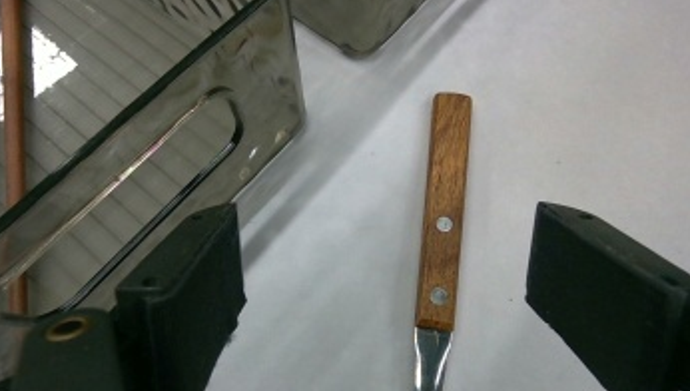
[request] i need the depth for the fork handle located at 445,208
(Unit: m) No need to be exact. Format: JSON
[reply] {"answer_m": 0.16}
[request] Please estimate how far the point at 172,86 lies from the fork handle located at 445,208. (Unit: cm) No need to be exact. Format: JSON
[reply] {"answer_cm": 10}
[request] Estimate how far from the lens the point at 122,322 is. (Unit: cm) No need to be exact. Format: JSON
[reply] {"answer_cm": 7}
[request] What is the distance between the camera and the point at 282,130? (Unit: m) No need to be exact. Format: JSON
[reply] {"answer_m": 0.17}
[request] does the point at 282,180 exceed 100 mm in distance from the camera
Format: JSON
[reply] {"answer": true}
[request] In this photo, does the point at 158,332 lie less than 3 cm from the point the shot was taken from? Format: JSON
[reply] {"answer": false}
